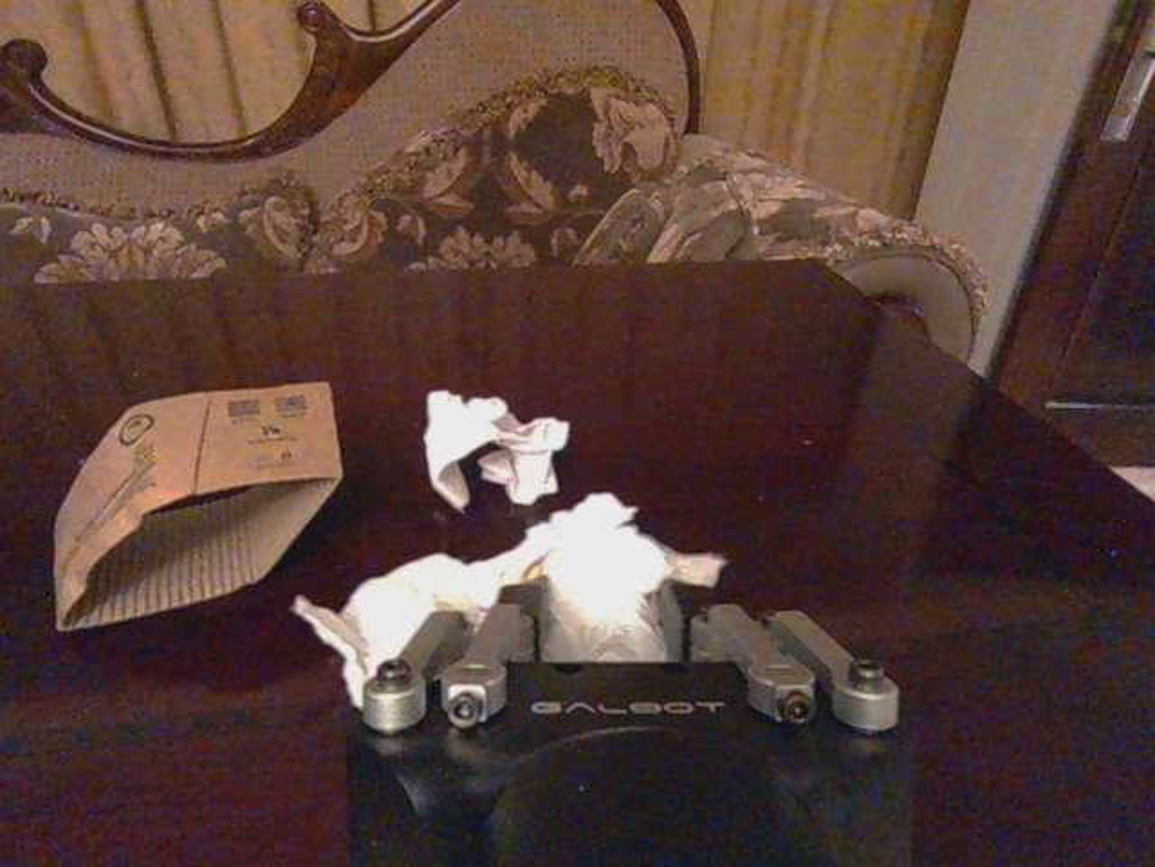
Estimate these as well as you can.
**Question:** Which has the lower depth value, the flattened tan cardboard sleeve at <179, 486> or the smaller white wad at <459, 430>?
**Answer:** flattened tan cardboard sleeve

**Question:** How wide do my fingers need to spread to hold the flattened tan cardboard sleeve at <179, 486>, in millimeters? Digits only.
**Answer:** 71

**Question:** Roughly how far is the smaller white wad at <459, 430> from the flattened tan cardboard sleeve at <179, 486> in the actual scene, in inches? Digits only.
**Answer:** 3.9

